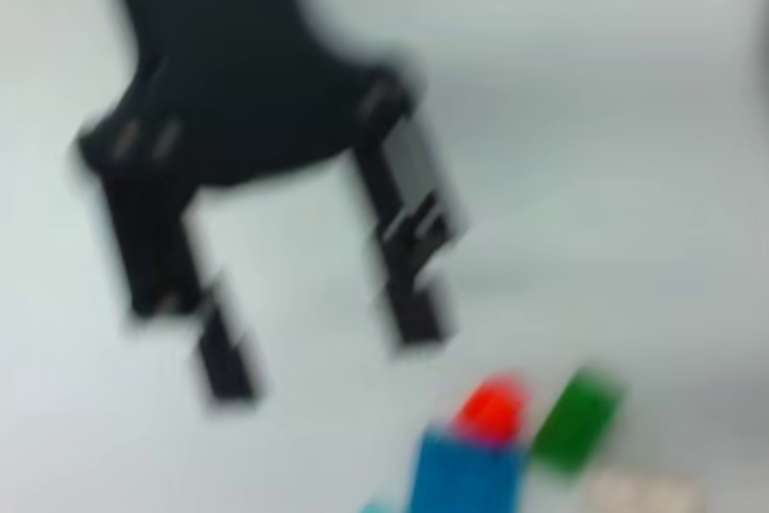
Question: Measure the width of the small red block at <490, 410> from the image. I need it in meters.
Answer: 0.018 m

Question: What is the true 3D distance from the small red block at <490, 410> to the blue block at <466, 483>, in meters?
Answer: 0.024 m

